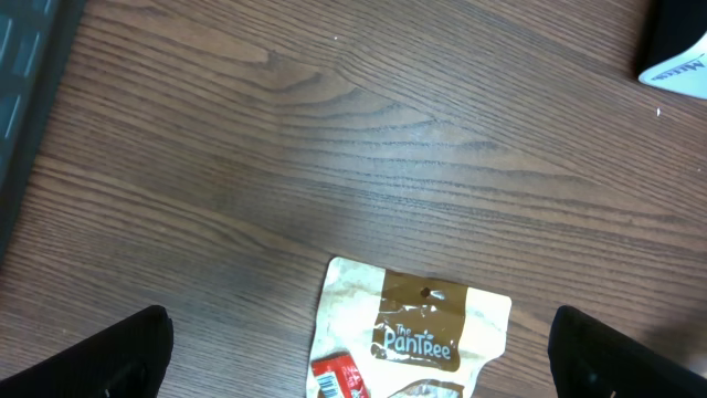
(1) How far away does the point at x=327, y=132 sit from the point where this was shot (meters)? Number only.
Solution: 0.266
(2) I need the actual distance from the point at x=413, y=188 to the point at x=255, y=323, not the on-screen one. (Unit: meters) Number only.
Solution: 0.159
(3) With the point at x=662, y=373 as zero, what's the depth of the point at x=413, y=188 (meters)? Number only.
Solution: 0.215
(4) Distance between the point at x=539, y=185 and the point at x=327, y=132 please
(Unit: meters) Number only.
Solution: 0.176
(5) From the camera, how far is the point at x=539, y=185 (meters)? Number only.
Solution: 0.290
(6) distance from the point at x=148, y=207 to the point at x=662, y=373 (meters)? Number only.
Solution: 0.282
